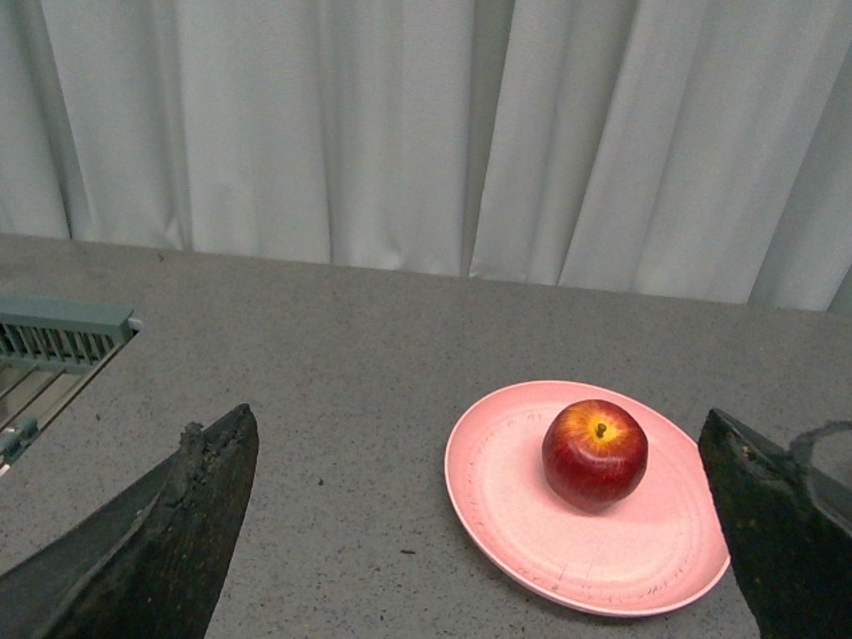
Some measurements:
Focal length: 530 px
Determine how far the end effector tips are from the apple. [cm] Round it.
=> 32
For alignment with the plate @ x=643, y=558, how should the TCP move across and up or down in its own frame? [cm] Round it. Count left and up as positive.
=> [-15, -28]
Is the plate still farther away than 22 centimeters along the line the tool tip is pointing?
=> no
